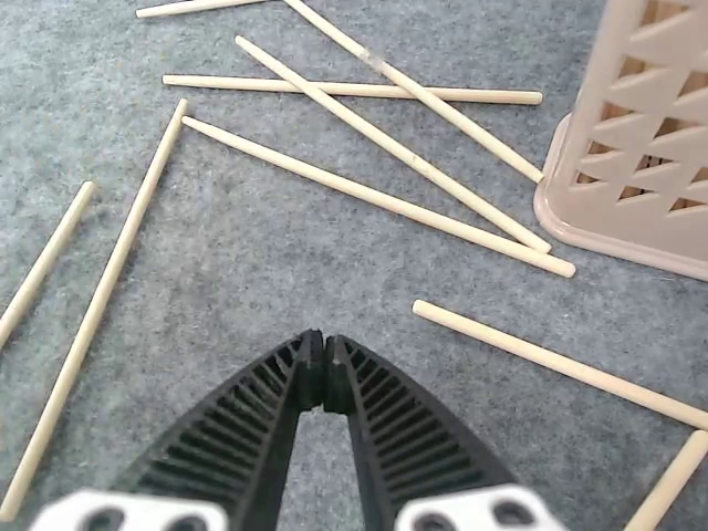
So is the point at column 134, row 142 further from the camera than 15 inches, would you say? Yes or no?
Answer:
No.
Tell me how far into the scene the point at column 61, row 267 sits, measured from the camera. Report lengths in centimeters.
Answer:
21.9 centimeters.
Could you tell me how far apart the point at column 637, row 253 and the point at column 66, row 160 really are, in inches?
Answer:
10.3 inches.
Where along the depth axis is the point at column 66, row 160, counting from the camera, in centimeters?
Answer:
25.1 centimeters.
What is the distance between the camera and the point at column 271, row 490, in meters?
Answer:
0.087 meters.
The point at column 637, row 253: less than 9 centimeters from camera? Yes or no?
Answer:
No.
